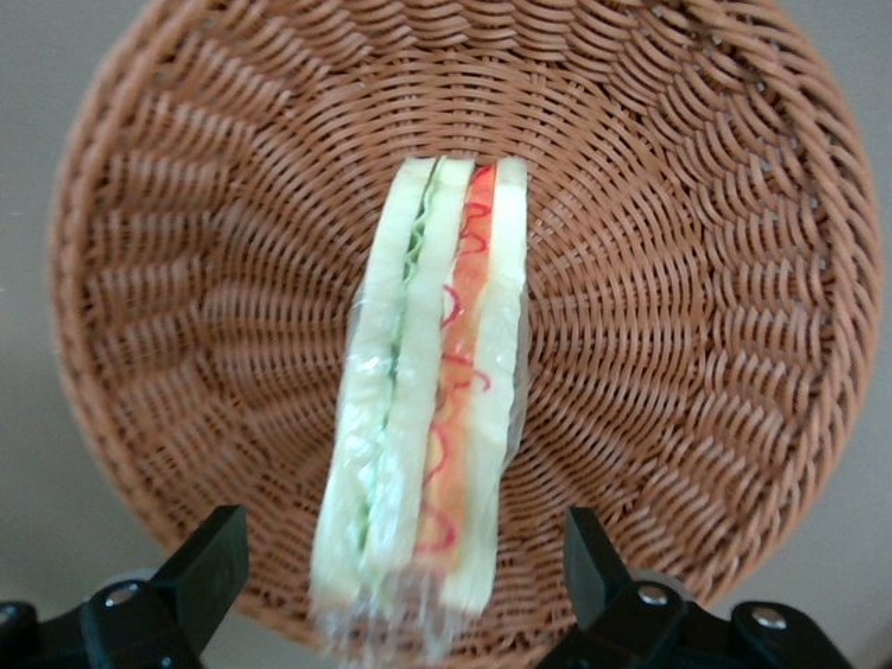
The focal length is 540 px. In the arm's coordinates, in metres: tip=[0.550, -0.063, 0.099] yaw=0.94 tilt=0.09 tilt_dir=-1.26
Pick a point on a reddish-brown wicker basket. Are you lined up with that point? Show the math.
Reddish-brown wicker basket: at (704, 247)
Going straight down, the gripper lands at: (409, 514)
Gap right in the image: about 0.115 m
Gap up in the image: about 0.074 m
Image right, in the arm's axes = (cos(yaw), sin(yaw)) = (cos(0.94), sin(0.94)) = (0.590, 0.808)
Image up, in the arm's axes = (-sin(yaw), cos(yaw)) = (-0.808, 0.590)
Move = gap right * image right + gap up * image up = 0.115 * (0.590, 0.808) + 0.074 * (-0.808, 0.590) = (0.008, 0.137) m
Goal = tip + move = (0.550, -0.063) + (0.008, 0.137) = (0.558, 0.074) m
Length of the move = sqrt(0.008^2 + 0.137^2) = 0.137 m
Lined up (within 0.02 m)? 0.137 >= 0.02, so no
